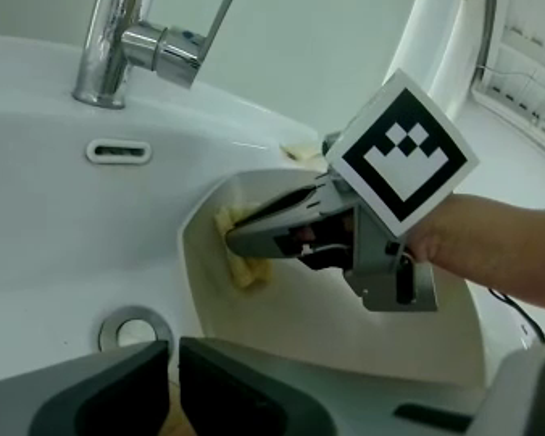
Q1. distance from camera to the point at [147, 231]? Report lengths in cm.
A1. About 20 centimetres.

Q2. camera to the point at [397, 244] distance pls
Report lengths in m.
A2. About 0.15 metres.

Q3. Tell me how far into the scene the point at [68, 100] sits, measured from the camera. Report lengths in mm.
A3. About 131 millimetres.

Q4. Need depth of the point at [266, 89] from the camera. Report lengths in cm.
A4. About 59 centimetres.

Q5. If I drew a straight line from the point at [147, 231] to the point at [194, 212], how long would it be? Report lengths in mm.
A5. About 48 millimetres.

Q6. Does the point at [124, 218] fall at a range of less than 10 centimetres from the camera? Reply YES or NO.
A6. NO.

